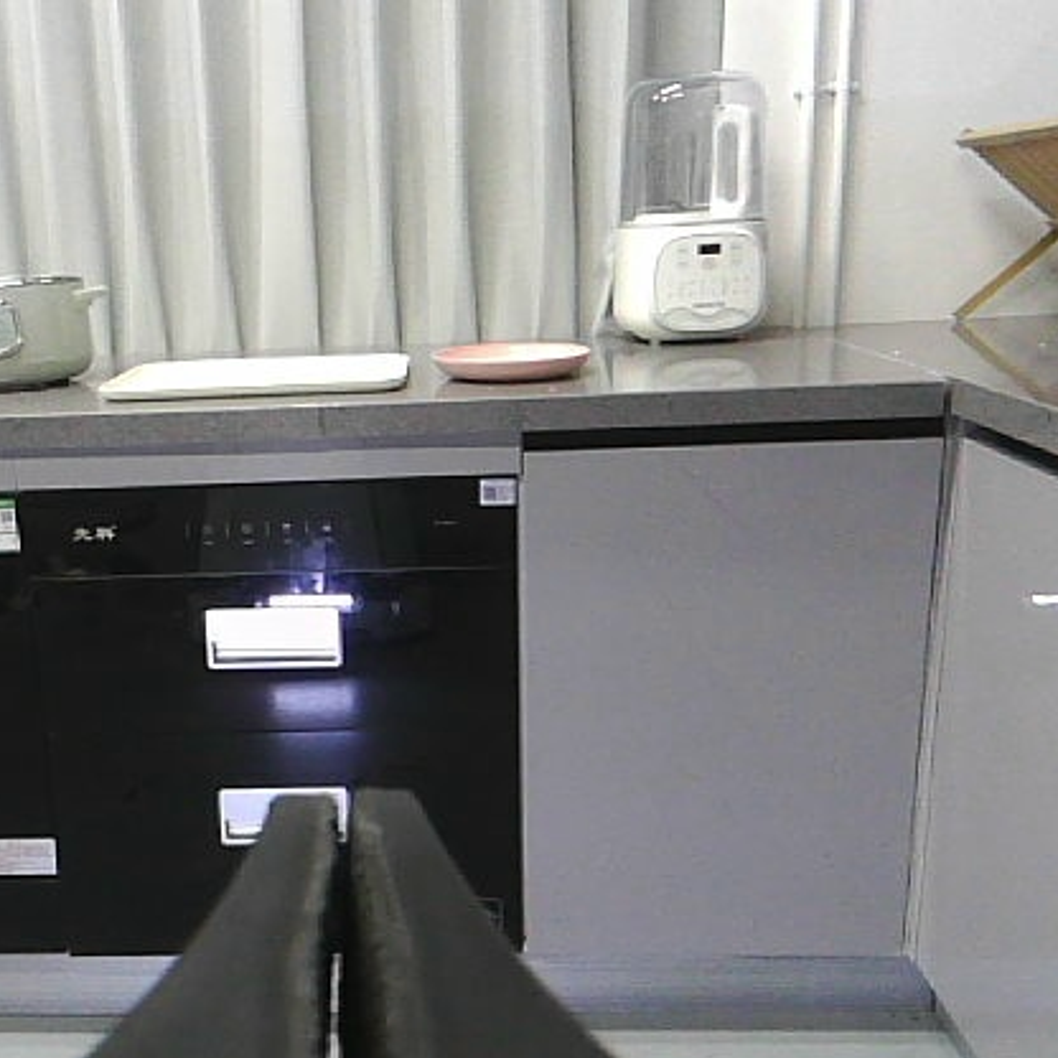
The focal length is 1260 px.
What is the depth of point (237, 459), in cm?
145.0
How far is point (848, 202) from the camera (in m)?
1.909
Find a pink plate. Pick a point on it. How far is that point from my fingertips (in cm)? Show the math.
Where the fingertips would meet: at (345, 885), depth ≈ 12.0 cm
Pink plate: at (474, 362), depth ≈ 151.1 cm
Ahead = object depth − fingertip depth = 151.1 − 12.0 = 139.1 cm
Right of the fingertips ≈ 15.6 cm
Down from the fingertips ≈ -28.0 cm
Straight-line distance = √(ahead² + right² + down²) = √(139.1² + 15.6² + (-28.0)²) = 142.7 cm
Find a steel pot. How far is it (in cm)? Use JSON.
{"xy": [21, 329], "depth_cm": 160.4}
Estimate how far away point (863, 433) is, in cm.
139.5
